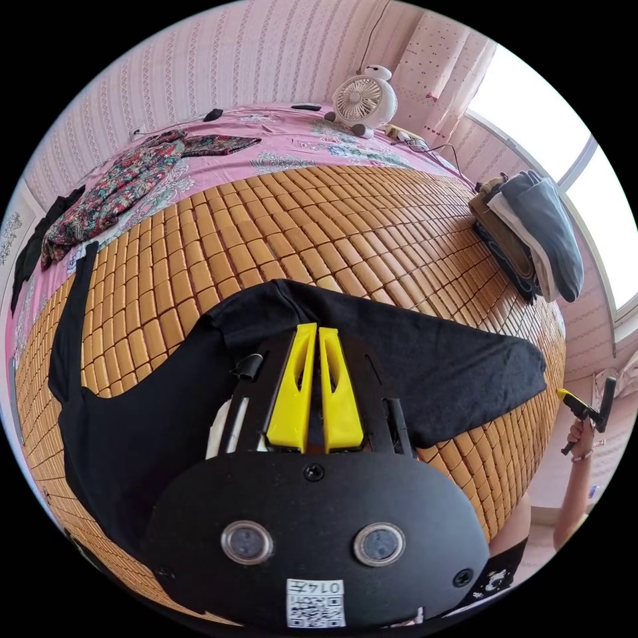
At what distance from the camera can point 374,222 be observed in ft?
0.805

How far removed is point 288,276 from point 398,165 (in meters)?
0.483

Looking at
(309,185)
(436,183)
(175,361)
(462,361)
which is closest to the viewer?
(175,361)

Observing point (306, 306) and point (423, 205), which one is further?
point (423, 205)

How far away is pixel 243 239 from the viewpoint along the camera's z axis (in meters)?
0.197

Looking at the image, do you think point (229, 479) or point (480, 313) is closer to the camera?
point (229, 479)

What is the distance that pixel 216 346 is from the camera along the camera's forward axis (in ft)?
0.501

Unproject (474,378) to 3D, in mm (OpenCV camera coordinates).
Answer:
(203, 72, 196)

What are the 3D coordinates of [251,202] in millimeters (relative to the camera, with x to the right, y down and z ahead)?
(-101, -173, 221)

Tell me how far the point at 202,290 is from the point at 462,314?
325 millimetres

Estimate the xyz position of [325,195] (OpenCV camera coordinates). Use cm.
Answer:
(0.5, -20.1, 25.1)

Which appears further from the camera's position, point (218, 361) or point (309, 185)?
point (309, 185)

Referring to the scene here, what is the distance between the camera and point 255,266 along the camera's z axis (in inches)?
7.33

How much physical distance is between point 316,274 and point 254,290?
0.221 ft

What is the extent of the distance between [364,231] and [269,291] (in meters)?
0.156

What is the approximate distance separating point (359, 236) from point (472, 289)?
0.205 metres

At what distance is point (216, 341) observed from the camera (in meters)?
0.154

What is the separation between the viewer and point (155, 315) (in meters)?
0.148

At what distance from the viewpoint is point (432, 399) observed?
0.177 metres

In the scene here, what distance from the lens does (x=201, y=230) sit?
0.192m

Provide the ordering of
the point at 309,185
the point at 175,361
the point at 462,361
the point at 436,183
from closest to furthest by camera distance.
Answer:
the point at 175,361, the point at 462,361, the point at 309,185, the point at 436,183

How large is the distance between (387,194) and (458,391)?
1.133 ft

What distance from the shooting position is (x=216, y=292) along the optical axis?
170 mm
